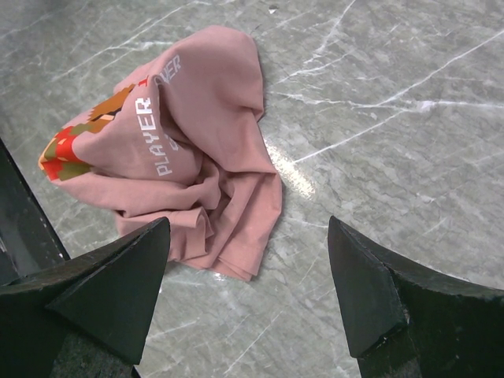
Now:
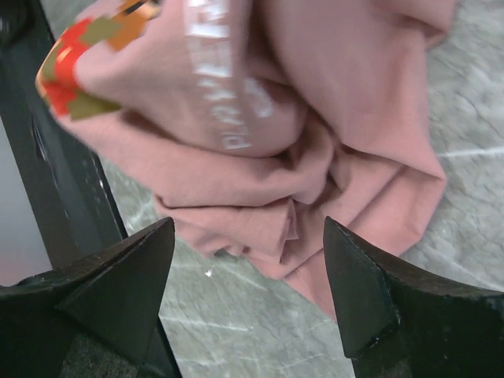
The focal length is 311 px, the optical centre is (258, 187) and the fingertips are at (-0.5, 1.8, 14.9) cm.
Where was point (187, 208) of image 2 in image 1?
[140, 215]
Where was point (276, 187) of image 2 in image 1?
[190, 192]
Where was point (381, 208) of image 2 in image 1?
[257, 203]
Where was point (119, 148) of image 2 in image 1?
[95, 187]
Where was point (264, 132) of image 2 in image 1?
[178, 161]
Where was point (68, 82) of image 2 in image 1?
[65, 154]
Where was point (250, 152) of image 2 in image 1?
[172, 177]
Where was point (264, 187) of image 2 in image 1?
[184, 192]
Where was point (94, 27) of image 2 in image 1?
[76, 128]
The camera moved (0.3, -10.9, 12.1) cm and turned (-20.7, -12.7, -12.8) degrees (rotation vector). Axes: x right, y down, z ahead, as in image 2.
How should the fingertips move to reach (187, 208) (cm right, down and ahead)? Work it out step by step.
In image 1: (140, 215)
Lens distortion: small
Without the rotation = (140, 215) rotated by (20.7, 12.7, 12.8) degrees = (220, 83)
Disparity in y = 83 - 208 = -125 px
Pixels from centre = 83 - 187 = -104 px
Depth = (focal length * move down - pixels from centre * move ahead) / disparity = (311 * (-10.9) - (-104) * 12.1) / (-125) = (-3389.9 - (-1258.4)) / (-125) = -2131.5 / (-125) = 17.1 cm
Right of the camera = (x - centre x) * depth / focal length = (187 - 258) * 17.1 / 311 = -3.9 cm
Down from the camera = (y - centre y) * depth / focal length = (208 - 187) * 17.1 / 311 = 1.2 cm
From the fingertips = (right, down, depth) - fingertips = (-3.9, 1.2, 17.1) - (-0.5, 1.8, 14.9) = (-3.4, -0.6, 2.2) cm
Is that point where the fingertips would close? no
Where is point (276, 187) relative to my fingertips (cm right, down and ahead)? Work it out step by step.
In image 1: (190, 192)
Lens distortion: small
Without the rotation = (190, 192) rotated by (20.7, 12.7, 12.8) degrees = (272, 68)
Disparity in y = 68 - 187 = -119 px
Pixels from centre = 68 - 187 = -119 px
Depth = (focal length * move down - pixels from centre * move ahead) / disparity = (311 * (-10.9) - (-119) * 12.1) / (-119) = (-3389.9 - (-1439.9)) / (-119) = -1950 / (-119) = 16.4 cm
Right of the camera = (x - centre x) * depth / focal length = (276 - 258) * 16.4 / 311 = 0.9 cm
Down from the camera = (y - centre y) * depth / focal length = (187 - 187) * 16.4 / 311 = 0.0 cm
From the fingertips = (right, down, depth) - fingertips = (0.9, 0.0, 16.4) - (-0.5, 1.8, 14.9) = (1.4, -1.8, 1.5) cm
Is that point where the fingertips would close? no
